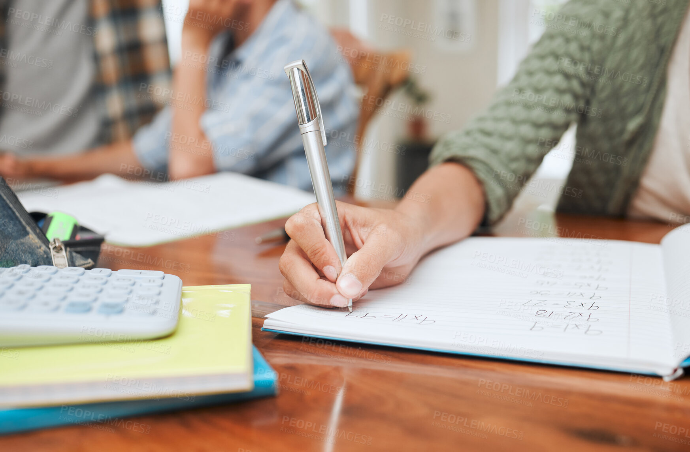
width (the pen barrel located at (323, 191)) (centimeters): 1
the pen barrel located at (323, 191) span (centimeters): 7
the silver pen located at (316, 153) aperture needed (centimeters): 1
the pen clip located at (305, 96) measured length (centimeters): 5
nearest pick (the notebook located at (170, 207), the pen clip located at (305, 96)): pen clip
